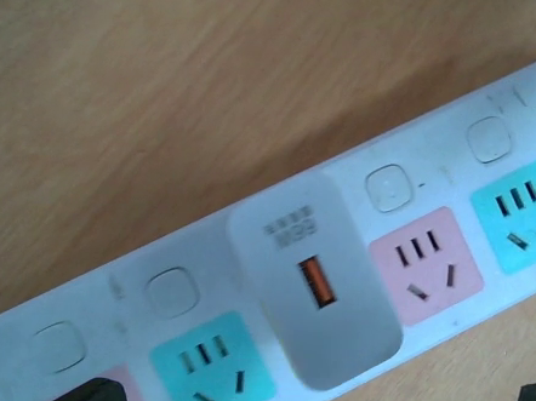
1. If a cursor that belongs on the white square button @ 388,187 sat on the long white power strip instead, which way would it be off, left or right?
Left
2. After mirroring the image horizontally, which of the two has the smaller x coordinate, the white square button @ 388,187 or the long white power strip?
The white square button
